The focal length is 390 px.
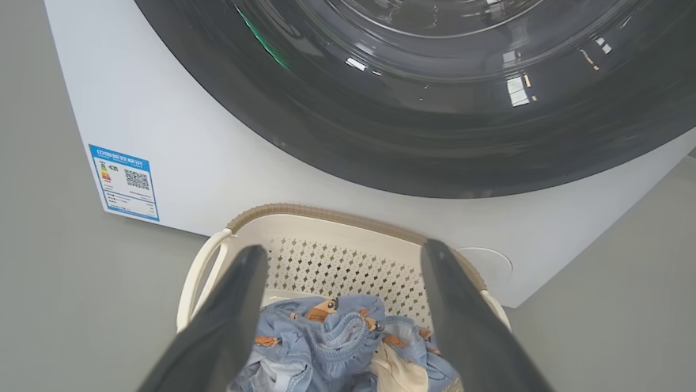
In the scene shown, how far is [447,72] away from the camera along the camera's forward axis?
0.320 metres

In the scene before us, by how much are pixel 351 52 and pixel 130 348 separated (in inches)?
14.41

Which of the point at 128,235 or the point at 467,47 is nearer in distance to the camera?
the point at 467,47

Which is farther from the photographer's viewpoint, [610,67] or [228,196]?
[228,196]

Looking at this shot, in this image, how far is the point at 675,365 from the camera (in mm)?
581

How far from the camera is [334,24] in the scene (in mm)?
310

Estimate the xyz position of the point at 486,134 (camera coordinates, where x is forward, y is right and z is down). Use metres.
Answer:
(0.316, 0.113, -0.050)

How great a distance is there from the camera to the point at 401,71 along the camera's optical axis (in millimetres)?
320

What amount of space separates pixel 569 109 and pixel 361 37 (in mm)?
173

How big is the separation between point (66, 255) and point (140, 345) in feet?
0.483

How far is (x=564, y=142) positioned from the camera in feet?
1.004

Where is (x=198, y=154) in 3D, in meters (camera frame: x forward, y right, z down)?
(0.402, -0.152, -0.042)

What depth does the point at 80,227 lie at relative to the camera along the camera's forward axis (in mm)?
483

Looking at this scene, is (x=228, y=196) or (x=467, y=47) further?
(x=228, y=196)

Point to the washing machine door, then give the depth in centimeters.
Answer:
[403, 152], 33.4 centimeters

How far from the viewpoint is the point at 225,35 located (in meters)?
0.286

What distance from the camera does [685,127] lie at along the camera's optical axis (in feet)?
0.903

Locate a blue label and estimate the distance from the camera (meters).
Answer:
(124, 181), 0.439 meters

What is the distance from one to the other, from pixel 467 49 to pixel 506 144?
84 mm
